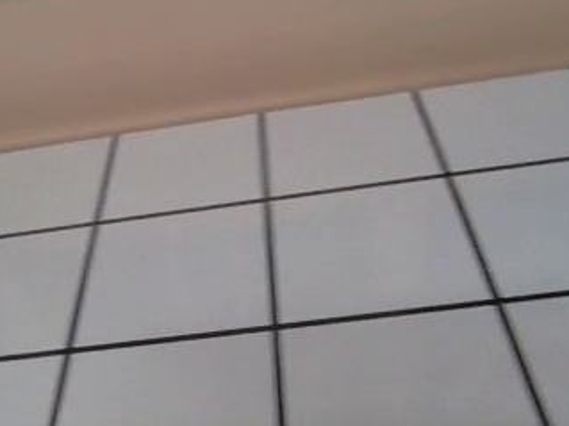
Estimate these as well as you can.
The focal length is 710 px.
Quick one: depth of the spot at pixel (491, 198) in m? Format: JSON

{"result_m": 0.381}

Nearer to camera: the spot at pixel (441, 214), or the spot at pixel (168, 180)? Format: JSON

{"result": "spot at pixel (441, 214)"}

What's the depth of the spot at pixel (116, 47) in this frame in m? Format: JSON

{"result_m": 0.482}

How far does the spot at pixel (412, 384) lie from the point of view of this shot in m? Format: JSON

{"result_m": 0.289}

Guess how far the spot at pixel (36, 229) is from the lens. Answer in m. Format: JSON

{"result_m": 0.407}

